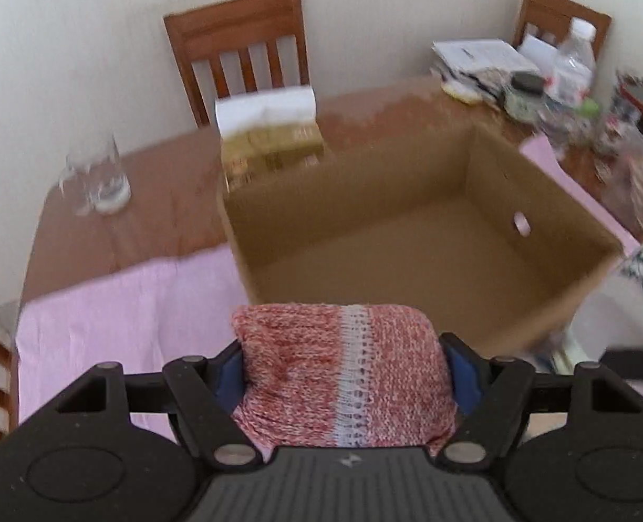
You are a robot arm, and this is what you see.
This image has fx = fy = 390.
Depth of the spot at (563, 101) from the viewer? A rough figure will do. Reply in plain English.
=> Roughly 0.43 metres from the viewpoint.
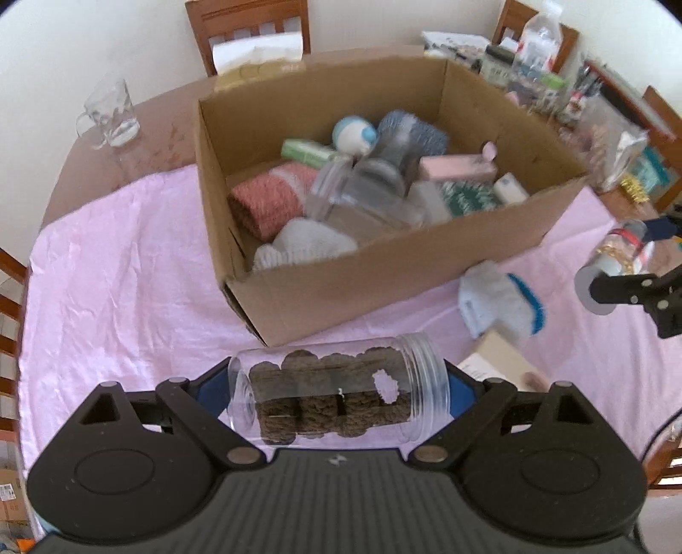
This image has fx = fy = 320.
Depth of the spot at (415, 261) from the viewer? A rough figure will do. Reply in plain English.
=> Roughly 0.18 metres from the viewpoint.
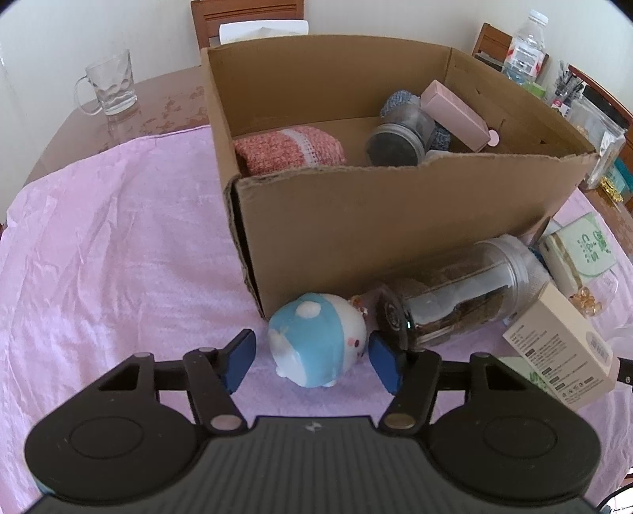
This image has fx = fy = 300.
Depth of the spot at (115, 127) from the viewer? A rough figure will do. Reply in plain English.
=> Roughly 0.32 metres from the viewpoint.
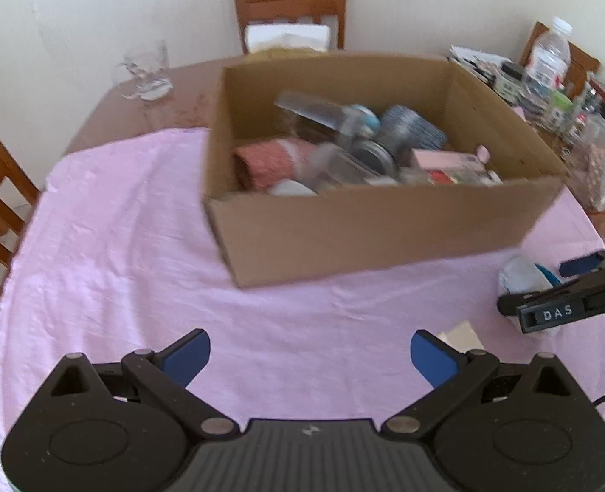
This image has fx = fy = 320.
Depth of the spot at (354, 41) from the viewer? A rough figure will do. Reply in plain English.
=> Roughly 1.01 metres from the viewpoint.
